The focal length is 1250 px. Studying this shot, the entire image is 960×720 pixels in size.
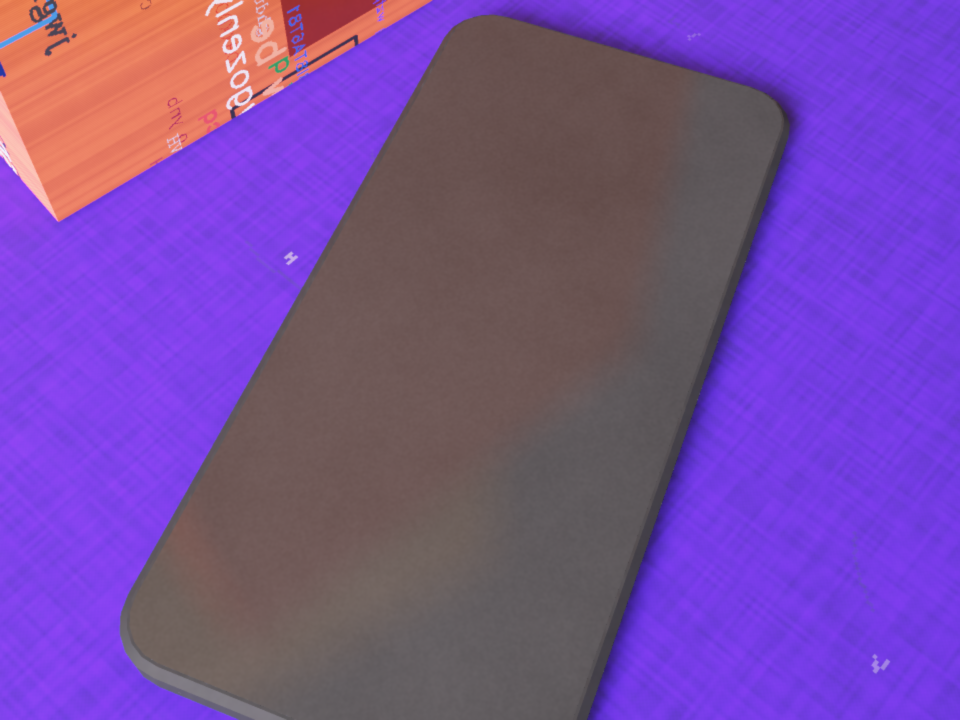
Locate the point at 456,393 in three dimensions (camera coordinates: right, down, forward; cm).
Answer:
(-0.4, 0.6, 22.2)

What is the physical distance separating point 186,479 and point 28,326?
0.153ft

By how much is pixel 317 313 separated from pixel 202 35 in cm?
6.0

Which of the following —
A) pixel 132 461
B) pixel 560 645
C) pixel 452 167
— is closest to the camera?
pixel 560 645

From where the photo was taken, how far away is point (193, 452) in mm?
224

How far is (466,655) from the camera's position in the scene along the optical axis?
7.76 inches

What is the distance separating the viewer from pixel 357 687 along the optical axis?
0.638 feet

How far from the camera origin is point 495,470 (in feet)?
0.70

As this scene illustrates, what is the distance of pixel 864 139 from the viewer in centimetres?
26.5

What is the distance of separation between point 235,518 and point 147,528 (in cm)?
1.9

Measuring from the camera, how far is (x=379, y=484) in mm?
213

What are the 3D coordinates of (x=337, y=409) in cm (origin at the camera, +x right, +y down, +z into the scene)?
(-2.5, 0.9, 22.0)

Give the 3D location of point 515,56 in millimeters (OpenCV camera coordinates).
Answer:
(8, -64, 265)

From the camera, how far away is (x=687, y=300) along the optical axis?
233 mm

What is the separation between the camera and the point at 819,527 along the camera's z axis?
0.717 ft

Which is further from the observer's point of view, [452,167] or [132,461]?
[452,167]

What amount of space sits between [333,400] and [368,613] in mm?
40

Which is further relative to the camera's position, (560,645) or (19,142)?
(19,142)

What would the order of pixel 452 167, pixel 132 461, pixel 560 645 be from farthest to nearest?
pixel 452 167
pixel 132 461
pixel 560 645

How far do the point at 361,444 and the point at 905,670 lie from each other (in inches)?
3.85

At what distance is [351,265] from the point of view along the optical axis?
0.775ft

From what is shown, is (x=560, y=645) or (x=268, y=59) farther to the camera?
(x=268, y=59)

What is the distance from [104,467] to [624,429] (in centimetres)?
9.2
